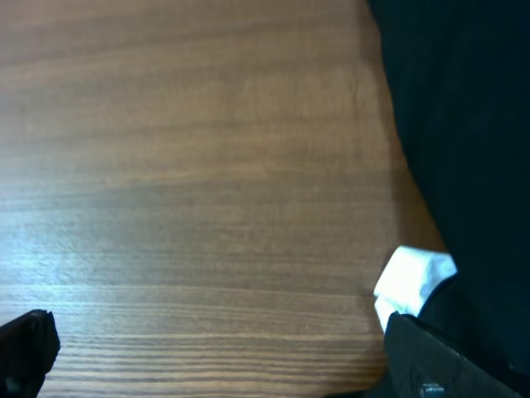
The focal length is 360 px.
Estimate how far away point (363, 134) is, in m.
0.290
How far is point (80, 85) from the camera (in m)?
0.355
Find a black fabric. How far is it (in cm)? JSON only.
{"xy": [480, 55], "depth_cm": 26.3}
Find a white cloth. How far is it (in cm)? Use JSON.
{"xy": [419, 269], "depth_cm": 24.2}
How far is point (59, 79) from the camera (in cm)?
36.3
